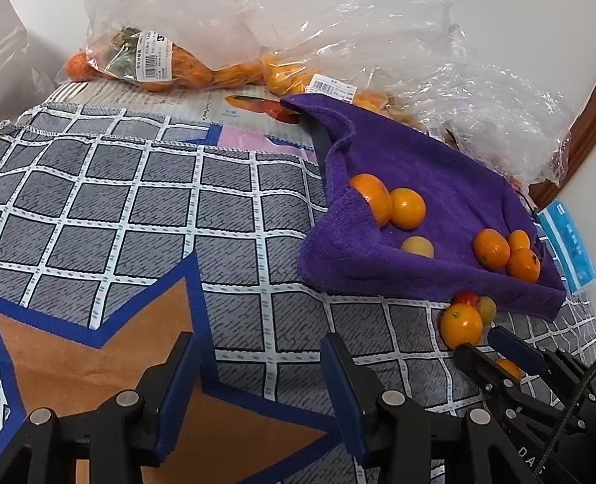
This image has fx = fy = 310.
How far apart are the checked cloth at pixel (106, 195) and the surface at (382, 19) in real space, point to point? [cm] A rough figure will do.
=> About 37 cm
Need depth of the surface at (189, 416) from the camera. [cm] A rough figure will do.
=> About 11 cm
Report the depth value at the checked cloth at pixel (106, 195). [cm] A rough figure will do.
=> About 17 cm
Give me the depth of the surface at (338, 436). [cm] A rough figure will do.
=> About 12 cm
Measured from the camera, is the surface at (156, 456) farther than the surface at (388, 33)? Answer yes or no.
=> No
